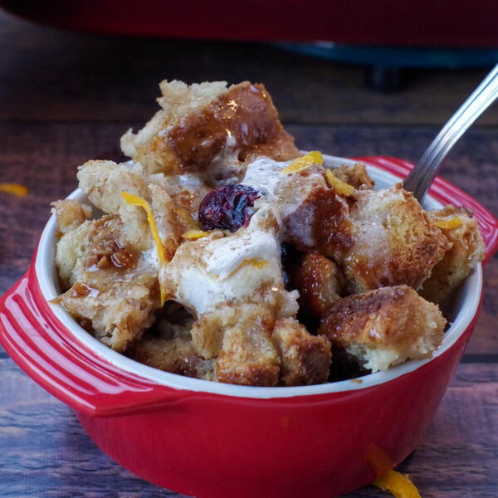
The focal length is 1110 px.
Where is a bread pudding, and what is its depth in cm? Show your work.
Position in the image: (251, 251)
Edge pixels: (52, 204), (454, 290)
Span in pixels = √((454 - 52)² + (290 - 204)²) = 411 px
Actual span ≈ 9.8 cm
Distance = focal length × actual span / span in pixels = 1110 × 9.8 / 411 = 26.5 cm
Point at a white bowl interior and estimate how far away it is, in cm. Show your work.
Position in the image: (194, 384)
Edge pixels: (58, 318), (470, 321)
Span in pixels = √((470 - 58)² + (321 - 318)²) = 412 px
Actual span ≈ 9.5 cm
Distance = focal length × actual span / span in pixels = 1110 × 9.5 / 412 = 25.6 cm
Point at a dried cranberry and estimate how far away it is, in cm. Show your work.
Position in the image: (227, 207)
Edge pixels: (199, 221), (258, 192)
Span in pixels = √((258 - 199)² + (221 - 192)²) = 66 px
Actual span ≈ 1.6 cm
Distance = focal length × actual span / span in pixels = 1110 × 1.6 / 66 = 26.9 cm
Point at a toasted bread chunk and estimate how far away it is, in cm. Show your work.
Position in the image: (209, 129)
Edge pixels: (121, 140), (277, 120)
Span in pixels = √((277 - 121)² + (140 - 120)²) = 157 px
Actual span ≈ 4.2 cm
Distance = focal length × actual span / span in pixels = 1110 × 4.2 / 157 = 29.7 cm
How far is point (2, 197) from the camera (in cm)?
39.3
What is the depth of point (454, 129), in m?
0.306
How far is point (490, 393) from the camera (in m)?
0.311
